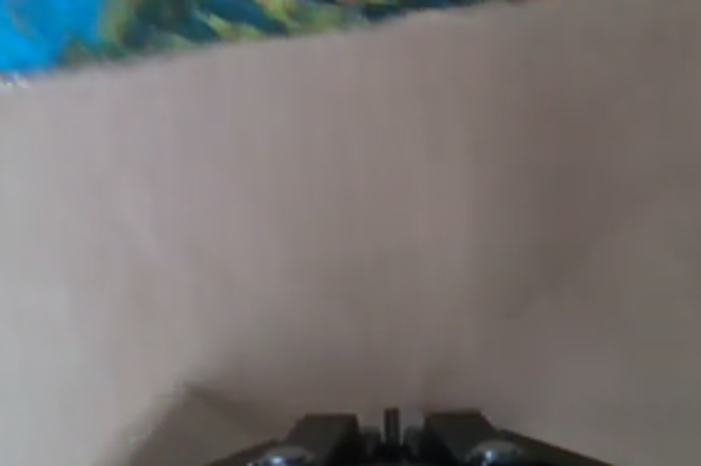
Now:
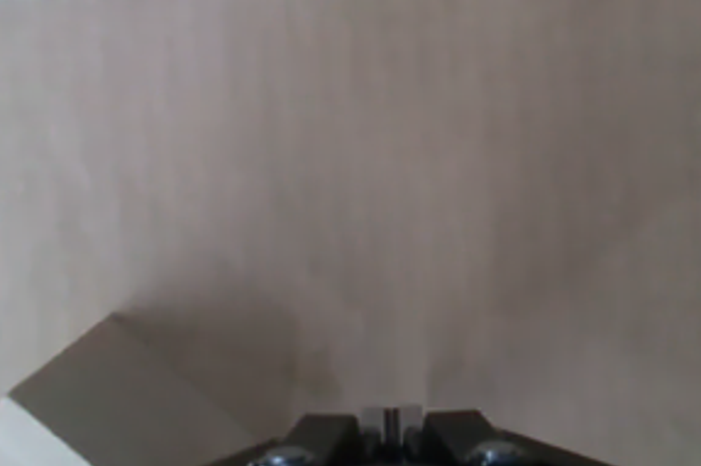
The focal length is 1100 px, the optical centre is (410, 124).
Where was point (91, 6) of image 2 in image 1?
[159, 78]
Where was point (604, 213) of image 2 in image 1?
[694, 270]
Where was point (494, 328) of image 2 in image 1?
[586, 391]
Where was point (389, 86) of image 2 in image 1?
[468, 149]
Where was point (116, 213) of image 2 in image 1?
[193, 290]
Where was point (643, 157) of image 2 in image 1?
out of view
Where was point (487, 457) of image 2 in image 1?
on the gripper
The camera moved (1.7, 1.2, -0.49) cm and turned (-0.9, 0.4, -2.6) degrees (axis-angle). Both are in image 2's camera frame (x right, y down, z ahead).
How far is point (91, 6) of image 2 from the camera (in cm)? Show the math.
In image 1: (159, 78)
Lens distortion: small
Without the rotation = (159, 78) rotated by (0.9, -0.4, 2.6) degrees = (153, 49)
Disparity in x = 153 - 91 = 62 px
Pixels from centre = 153 - 410 = -257 px
Depth = (focal length * move right - pixels from centre * move ahead) / disparity = (1100 * 1.7 - (-257) * (-0.49)) / 62 = (1870 - 125.93) / 62 = 1744.07 / 62 = 28.1 cm
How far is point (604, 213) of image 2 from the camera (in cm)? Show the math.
In image 1: (694, 270)
Lens distortion: small
Without the rotation = (694, 270) rotated by (0.9, -0.4, 2.6) degrees = (679, 265)
Disparity in x = 679 - 604 = 75 px
Pixels from centre = 679 - 410 = 269 px
Depth = (focal length * move right - pixels from centre * move ahead) / disparity = (1100 * 1.7 - 269 * (-0.49)) / 75 = (1870 - (-131.81)) / 75 = 2001.81 / 75 = 26.7 cm
